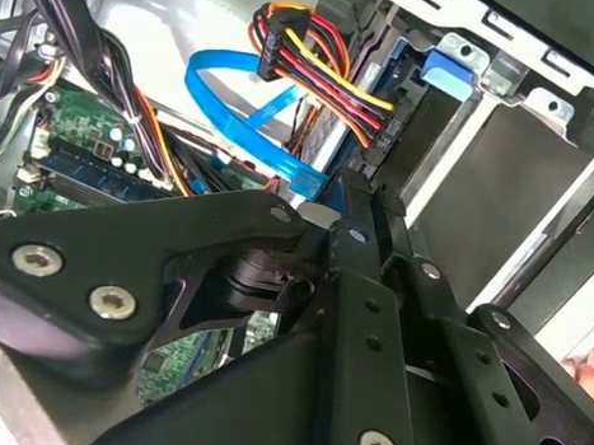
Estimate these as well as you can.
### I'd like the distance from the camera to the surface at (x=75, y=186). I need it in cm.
About 33.0 cm from the camera.

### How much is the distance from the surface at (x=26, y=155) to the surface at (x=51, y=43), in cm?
About 7.8 cm.

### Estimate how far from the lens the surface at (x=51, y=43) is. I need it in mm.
Around 276 mm.

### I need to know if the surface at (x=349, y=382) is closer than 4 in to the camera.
yes

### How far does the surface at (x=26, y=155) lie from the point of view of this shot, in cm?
Looks like 31.9 cm.

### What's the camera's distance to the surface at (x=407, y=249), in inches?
Roughly 5.2 in from the viewpoint.

